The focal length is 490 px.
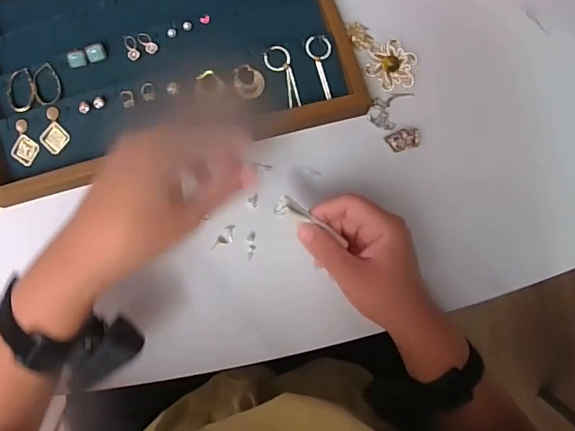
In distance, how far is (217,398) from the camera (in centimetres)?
46.4

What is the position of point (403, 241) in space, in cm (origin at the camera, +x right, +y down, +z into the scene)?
(8.8, 2.0, 36.4)

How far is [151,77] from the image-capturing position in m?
0.415

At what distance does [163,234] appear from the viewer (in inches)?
10.83

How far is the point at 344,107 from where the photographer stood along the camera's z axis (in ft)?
1.370

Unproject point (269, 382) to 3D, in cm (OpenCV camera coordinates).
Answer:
(-1.5, 16.4, 46.3)

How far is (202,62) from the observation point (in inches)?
16.49

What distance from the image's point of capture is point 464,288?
433 mm

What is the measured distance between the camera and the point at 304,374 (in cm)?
47.3

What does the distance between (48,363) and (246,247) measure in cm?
19.2

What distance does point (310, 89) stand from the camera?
43.1 centimetres

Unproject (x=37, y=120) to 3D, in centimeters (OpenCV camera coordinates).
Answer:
(-22.8, -8.8, 40.2)

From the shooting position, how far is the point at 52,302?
0.263 m

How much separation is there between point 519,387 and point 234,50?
3.743 ft
